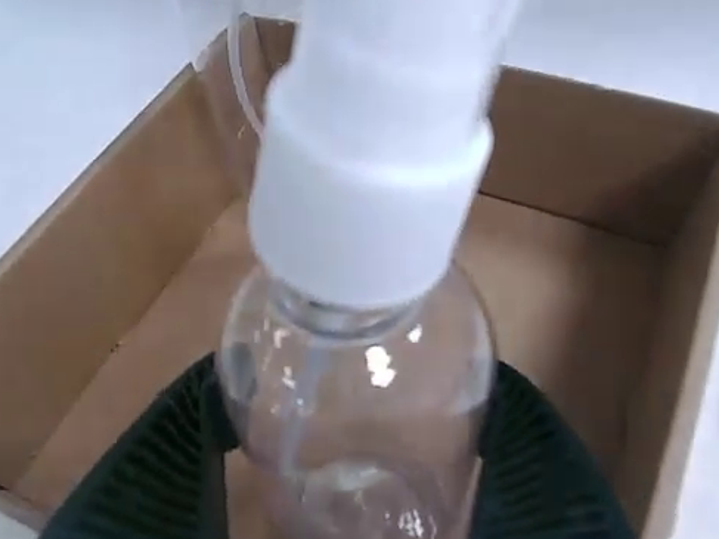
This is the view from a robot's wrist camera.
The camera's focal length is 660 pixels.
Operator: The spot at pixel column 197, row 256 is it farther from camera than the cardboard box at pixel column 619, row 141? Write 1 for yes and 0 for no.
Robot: 1
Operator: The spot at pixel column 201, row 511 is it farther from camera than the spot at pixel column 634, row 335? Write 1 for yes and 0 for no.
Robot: 0
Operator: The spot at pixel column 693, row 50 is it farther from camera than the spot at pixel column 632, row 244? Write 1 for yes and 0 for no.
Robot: 1
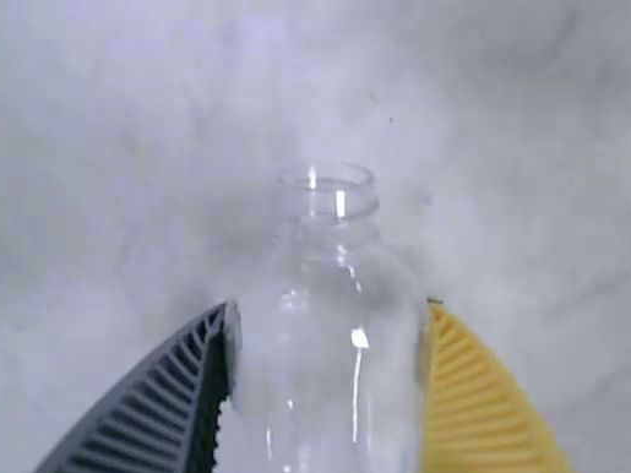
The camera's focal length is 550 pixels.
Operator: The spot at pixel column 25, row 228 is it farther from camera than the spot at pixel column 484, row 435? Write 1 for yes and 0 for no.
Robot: 1
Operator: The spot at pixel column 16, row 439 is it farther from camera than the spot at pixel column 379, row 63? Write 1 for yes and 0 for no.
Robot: 1
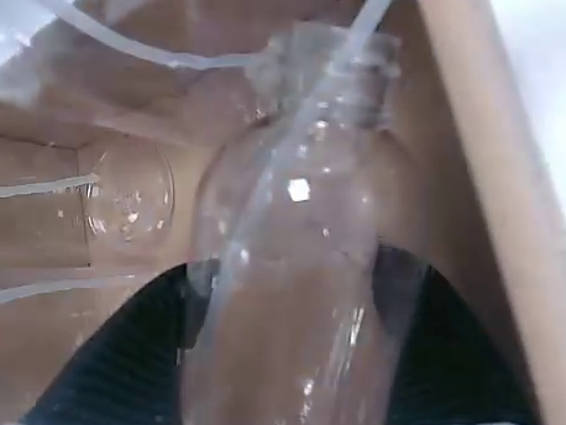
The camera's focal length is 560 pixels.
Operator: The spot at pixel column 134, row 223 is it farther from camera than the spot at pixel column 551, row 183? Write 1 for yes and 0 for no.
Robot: 1
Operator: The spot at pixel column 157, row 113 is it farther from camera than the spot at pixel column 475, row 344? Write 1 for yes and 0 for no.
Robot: 1
